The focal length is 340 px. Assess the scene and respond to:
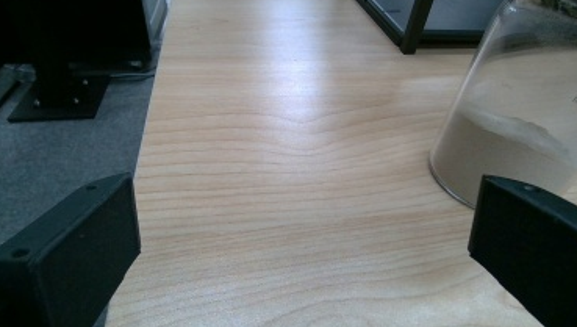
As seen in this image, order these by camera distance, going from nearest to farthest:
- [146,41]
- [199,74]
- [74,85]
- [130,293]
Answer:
[130,293], [199,74], [74,85], [146,41]

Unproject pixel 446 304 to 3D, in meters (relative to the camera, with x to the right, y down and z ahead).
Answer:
(0.059, 0.053, 0.130)

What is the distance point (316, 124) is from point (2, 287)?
6.75 inches

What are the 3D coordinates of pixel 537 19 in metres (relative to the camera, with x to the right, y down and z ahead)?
(0.087, -0.050, 0.122)

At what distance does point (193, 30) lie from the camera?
29.2cm

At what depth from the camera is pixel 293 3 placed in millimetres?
352

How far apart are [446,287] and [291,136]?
10.7 cm

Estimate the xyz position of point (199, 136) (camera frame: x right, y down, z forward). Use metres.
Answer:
(-0.051, -0.015, 0.191)

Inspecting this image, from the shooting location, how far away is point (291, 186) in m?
0.168

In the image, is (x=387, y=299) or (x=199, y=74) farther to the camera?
(x=199, y=74)

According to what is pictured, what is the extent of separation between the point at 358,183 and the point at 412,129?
0.061 m

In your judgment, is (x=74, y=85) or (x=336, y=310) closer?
(x=336, y=310)

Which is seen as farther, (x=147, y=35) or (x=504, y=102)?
(x=147, y=35)

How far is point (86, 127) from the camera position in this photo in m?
1.148

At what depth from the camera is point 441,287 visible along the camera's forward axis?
135mm

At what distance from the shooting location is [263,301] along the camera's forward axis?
12.5cm

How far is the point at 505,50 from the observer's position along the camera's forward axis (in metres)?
0.131

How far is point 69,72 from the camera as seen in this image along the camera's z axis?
3.885 ft

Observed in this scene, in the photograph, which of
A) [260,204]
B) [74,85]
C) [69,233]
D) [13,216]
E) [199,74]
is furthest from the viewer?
[74,85]

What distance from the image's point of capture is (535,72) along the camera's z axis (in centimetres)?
12.3

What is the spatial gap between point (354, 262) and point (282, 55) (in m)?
0.181

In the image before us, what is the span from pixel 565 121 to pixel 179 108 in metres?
0.188

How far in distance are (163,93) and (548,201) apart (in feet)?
0.680
